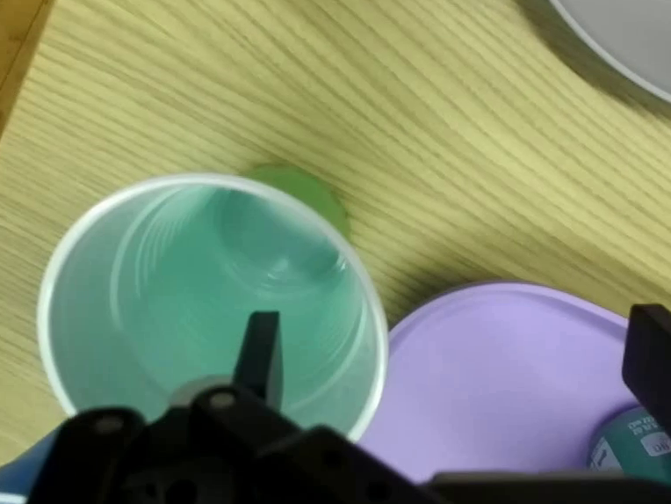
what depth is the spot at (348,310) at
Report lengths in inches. In camera coordinates, the spot at (348,310) has a depth of 9.0 in.
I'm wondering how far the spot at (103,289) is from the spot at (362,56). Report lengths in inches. The spot at (362,56) and the spot at (103,289) are 5.4 in apart.
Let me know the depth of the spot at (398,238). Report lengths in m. From the viewpoint of this photo, the spot at (398,238) is 0.277 m away.
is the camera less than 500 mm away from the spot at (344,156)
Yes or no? yes
